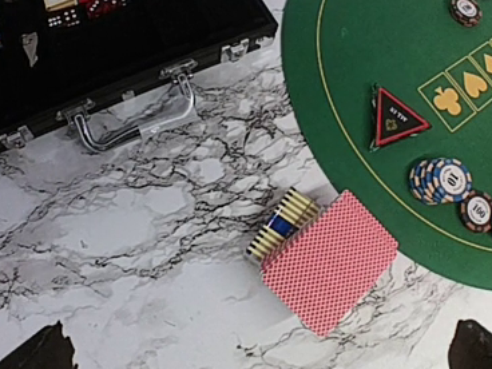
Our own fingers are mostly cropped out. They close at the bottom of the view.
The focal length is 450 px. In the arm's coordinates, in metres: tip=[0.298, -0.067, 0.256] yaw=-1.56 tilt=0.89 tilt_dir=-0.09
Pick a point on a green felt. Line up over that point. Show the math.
Green felt: pixel (385, 31)
Where the gripper would land: (220, 336)
Offset right in the picture ≈ 0.168 m
Offset up in the picture ≈ 0.293 m
Picture right, in the arm's axes = (cos(yaw), sin(yaw)) = (cos(-1.56), sin(-1.56)) = (0.011, -1.000)
Picture up, in the arm's axes = (-sin(yaw), cos(yaw)) = (1.000, 0.011)
Move = offset right × picture right + offset up × picture up = 0.168 × (0.011, -1.000) + 0.293 × (1.000, 0.011) = (0.295, -0.165) m
Goal = tip + move = (0.298, -0.067) + (0.295, -0.165) = (0.593, -0.232) m
Distance to move = √(0.295² + (-0.165)²) = 0.338 m
Already lined up (within 0.02 m)? 0.338 ≥ 0.02, so no
